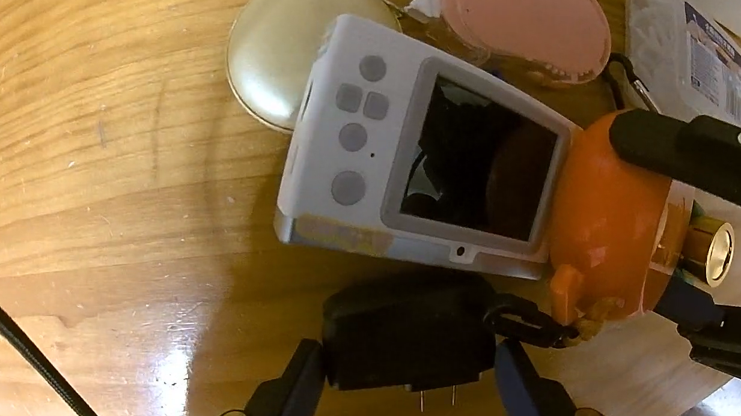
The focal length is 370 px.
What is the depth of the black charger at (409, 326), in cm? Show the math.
Real span: about 4.0 cm
Endpoints: (409, 272), (409, 389)
Span in pixels = 389 - 272 = 117 px
Distance from the camera = focal length * real span / span in pixels = 370 * 4.0 / 117 = 12.6 cm
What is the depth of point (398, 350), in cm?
11.6
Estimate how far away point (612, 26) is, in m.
0.13
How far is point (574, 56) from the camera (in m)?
0.11
